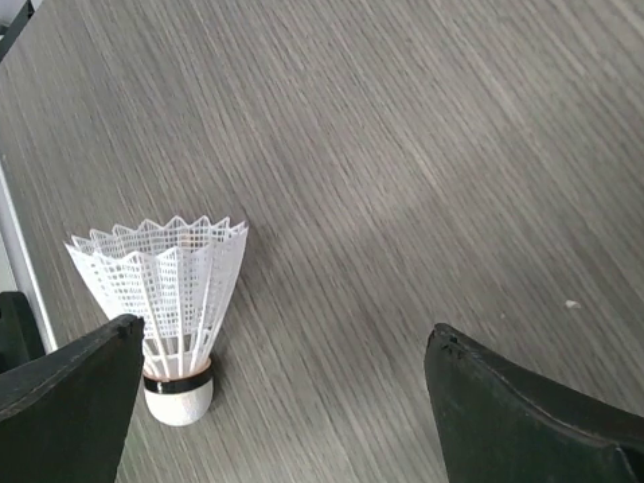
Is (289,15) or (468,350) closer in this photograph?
(468,350)

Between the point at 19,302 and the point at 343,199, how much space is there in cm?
19.7

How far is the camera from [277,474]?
0.191 metres

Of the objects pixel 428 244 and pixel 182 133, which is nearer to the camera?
pixel 428 244

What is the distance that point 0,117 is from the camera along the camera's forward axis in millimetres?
303

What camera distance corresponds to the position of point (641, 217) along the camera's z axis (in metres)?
0.140

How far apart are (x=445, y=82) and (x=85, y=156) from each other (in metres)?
0.181

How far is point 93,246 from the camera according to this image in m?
0.173

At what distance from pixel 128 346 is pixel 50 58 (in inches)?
8.49

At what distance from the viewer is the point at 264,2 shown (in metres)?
0.208

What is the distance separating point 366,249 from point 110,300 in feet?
0.286

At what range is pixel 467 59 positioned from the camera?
16.6cm

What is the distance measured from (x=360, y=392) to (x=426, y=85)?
0.335 feet

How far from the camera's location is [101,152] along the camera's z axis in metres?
0.253

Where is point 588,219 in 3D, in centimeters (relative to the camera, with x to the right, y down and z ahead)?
(7.2, -0.6, 14.6)

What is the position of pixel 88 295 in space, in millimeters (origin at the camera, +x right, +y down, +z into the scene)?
(-116, 27, 252)

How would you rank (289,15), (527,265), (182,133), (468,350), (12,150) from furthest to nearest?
1. (12,150)
2. (182,133)
3. (289,15)
4. (527,265)
5. (468,350)

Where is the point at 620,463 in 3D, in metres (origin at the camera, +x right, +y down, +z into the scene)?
(0.036, 0.027, 0.063)

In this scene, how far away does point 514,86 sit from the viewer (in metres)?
0.158

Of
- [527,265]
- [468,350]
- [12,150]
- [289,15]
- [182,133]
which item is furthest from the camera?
[12,150]

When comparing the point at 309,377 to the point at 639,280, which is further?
the point at 309,377

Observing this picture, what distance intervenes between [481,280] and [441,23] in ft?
0.267

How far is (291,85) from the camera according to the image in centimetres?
19.9
